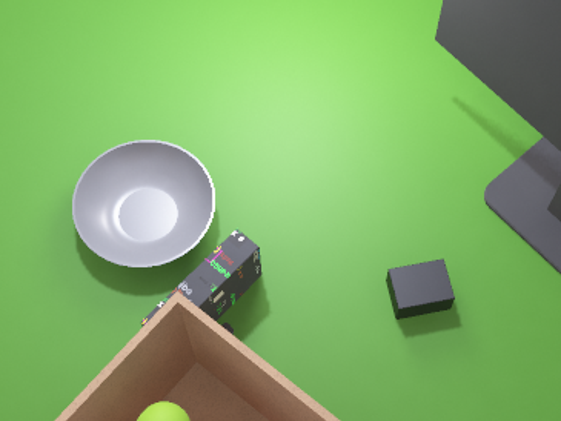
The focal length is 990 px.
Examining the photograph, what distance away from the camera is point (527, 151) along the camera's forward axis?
139.1 centimetres

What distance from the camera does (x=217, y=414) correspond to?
123.9 cm

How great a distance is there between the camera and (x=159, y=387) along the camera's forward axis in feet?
3.961

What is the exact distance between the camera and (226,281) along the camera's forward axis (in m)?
1.229

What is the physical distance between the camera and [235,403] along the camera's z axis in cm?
124.5

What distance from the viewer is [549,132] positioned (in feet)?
4.199

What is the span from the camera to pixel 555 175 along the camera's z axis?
1.373 m
